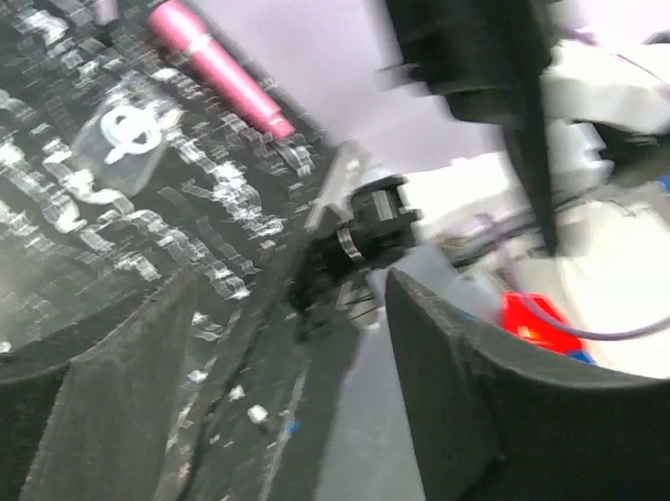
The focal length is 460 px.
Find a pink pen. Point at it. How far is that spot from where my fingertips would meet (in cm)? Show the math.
Where the fingertips would meet: pixel (289, 278), depth: about 14.9 cm
Pink pen: pixel (174, 24), depth: about 59.2 cm
Forward = object depth - fingertip depth = 59.2 - 14.9 = 44.3 cm
Right of the fingertips: about -15.3 cm
Down from the fingertips: about -27.5 cm
Total distance = sqrt(forward^2 + right^2 + down^2) = sqrt(44.3^2 + (-15.3)^2 + (-27.5)^2) = 54.3 cm
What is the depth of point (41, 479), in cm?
6.4
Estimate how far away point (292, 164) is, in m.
0.67
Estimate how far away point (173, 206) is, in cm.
48.6
